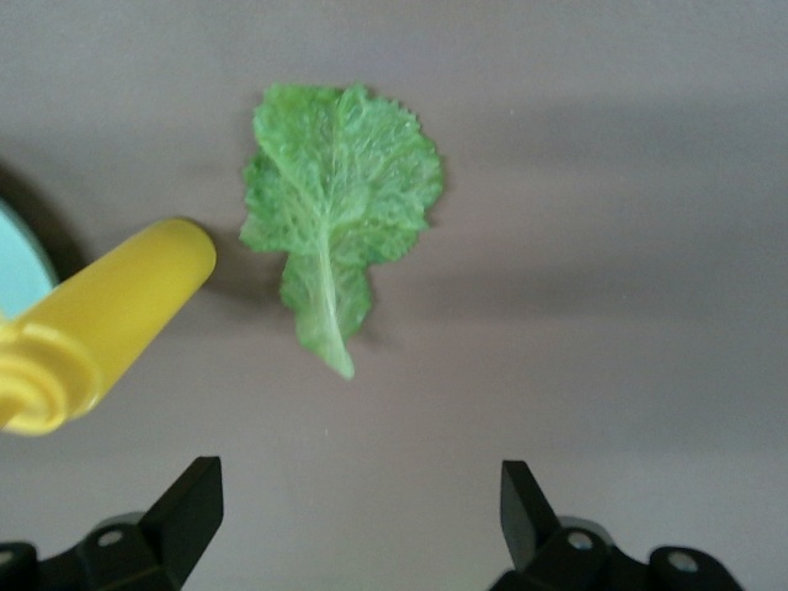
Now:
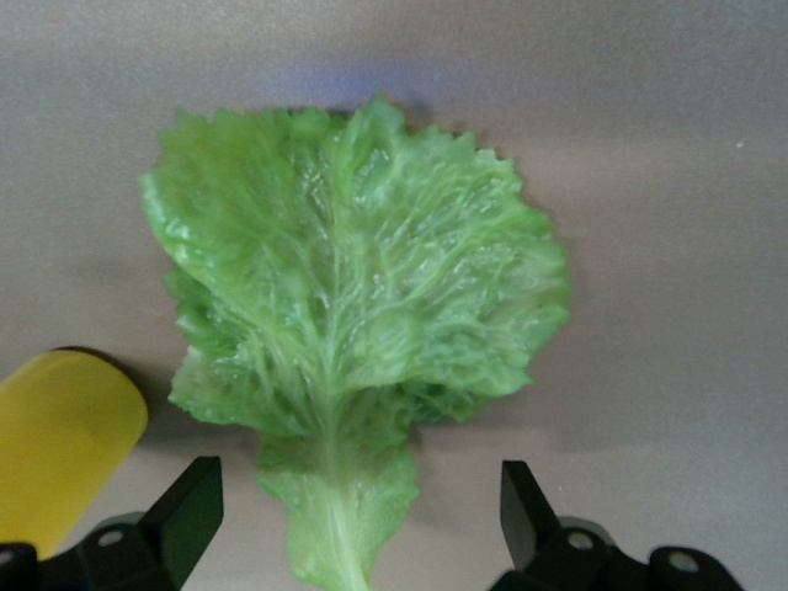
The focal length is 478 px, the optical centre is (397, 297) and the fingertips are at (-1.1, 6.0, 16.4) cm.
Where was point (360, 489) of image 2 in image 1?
[339, 294]
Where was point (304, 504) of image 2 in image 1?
[308, 299]
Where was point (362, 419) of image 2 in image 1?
[342, 252]
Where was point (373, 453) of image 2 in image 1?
[346, 276]
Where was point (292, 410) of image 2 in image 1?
[307, 240]
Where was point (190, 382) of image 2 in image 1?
[250, 230]
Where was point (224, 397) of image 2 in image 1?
[269, 237]
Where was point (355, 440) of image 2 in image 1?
[337, 263]
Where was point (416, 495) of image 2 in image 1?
[370, 308]
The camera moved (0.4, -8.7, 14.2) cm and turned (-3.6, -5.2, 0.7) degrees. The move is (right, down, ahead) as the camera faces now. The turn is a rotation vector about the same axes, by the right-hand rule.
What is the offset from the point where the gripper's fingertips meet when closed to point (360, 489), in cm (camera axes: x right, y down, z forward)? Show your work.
In image 1: (339, 294)
Lens distortion: small
Without the rotation = (339, 294) rotated by (3.6, 5.2, -0.7) degrees = (382, 264)
Shift in y = 264 - 489 = -225 px
Pixels from centre = 264 - 297 = -33 px
Depth = (focal length * move down - pixels from centre * move ahead) / shift = (478 * (-8.7) - (-33) * 14.2) / (-225) = (-4158.6 - (-468.6)) / (-225) = -3690 / (-225) = 16.4 cm
Right of the camera = (x - centre x) * depth / focal length = (360 - 397) * 16.4 / 478 = -1.3 cm
Down from the camera = (y - centre y) * depth / focal length = (489 - 297) * 16.4 / 478 = 6.6 cm
From the fingertips = (right, down, depth) - fingertips = (-1.3, 6.6, 16.4) - (-1.1, 6.0, 16.4) = (-0.2, 0.6, 0.0) cm
Between the fingers? yes
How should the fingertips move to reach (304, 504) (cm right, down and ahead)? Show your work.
In image 1: (308, 299)
Lens distortion: small
Without the rotation = (308, 299) rotated by (3.6, 5.2, -0.7) degrees = (352, 270)
Shift in y = 270 - 504 = -234 px
Pixels from centre = 270 - 297 = -27 px
Depth = (focal length * move down - pixels from centre * move ahead) / shift = (478 * (-8.7) - (-27) * 14.2) / (-234) = (-4158.6 - (-383.4)) / (-234) = -3775.2 / (-234) = 16.1 cm
Right of the camera = (x - centre x) * depth / focal length = (304 - 397) * 16.1 / 478 = -3.1 cm
Down from the camera = (y - centre y) * depth / focal length = (504 - 297) * 16.1 / 478 = 7.0 cm
From the fingertips = (right, down, depth) - fingertips = (-3.1, 7.0, 16.1) - (-1.1, 6.0, 16.4) = (-2.0, 1.0, -0.3) cm
Between the fingers? maybe
